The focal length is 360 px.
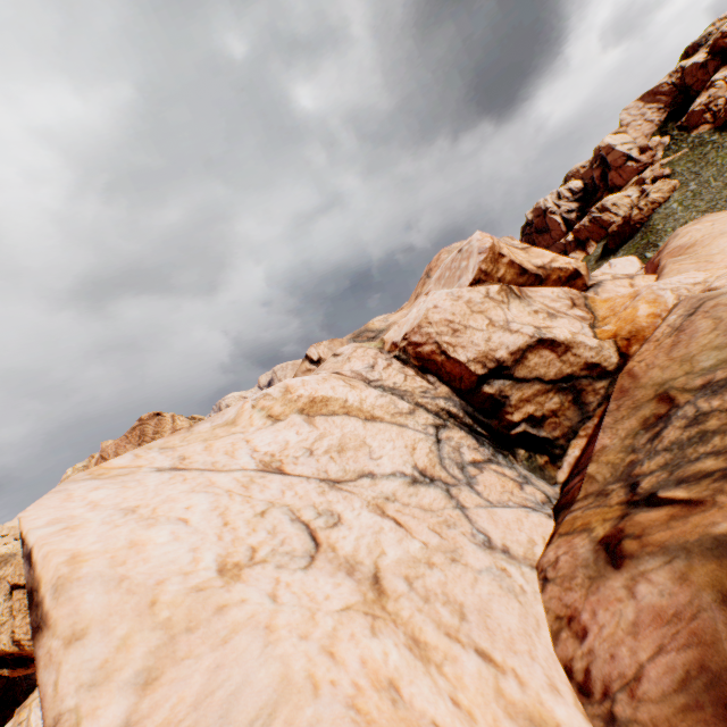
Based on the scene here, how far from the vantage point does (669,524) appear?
5.93 meters

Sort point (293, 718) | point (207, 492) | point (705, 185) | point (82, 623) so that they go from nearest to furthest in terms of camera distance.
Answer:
point (293, 718), point (82, 623), point (207, 492), point (705, 185)

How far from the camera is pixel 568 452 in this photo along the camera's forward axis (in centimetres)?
1375

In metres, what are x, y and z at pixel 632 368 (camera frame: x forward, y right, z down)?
(10.78, 7.97, 0.15)

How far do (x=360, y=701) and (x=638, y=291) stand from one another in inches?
633

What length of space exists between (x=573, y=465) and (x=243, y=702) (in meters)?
12.9

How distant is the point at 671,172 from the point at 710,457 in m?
73.0

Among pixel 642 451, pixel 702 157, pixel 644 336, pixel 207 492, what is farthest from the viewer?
pixel 702 157

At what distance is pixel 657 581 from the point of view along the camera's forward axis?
5.35 meters

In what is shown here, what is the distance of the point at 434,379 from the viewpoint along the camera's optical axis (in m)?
15.5

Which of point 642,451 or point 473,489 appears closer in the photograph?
point 642,451

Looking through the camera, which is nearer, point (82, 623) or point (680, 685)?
point (680, 685)

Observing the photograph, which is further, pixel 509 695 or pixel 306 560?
pixel 306 560

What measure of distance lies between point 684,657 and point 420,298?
2005cm

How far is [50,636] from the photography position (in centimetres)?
474

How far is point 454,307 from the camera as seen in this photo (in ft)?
52.1

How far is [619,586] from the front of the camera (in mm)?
5871

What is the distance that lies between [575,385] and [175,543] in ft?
44.3

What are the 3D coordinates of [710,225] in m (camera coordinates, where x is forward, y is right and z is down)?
(20.33, 19.41, -7.72)

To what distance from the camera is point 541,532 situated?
9.38 m

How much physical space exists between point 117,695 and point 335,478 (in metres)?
6.24

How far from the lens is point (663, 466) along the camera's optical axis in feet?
25.4

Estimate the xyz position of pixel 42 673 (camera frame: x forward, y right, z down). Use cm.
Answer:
(449, -397, 383)
